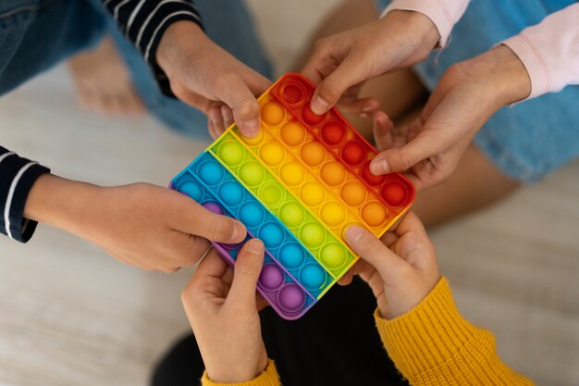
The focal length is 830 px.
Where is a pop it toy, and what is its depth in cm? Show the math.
Location: (297, 193)
Edges: (258, 100), (336, 280)
Size in the image = √((336 - 258)² + (280 - 100)²) = 196 px
Actual size ≈ 14.2 cm
Depth = focal length × actual size / size in the image = 830 × 14.2 / 196 = 60.1 cm
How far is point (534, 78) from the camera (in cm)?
64.0
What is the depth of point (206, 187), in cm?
59.7
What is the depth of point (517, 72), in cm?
64.0
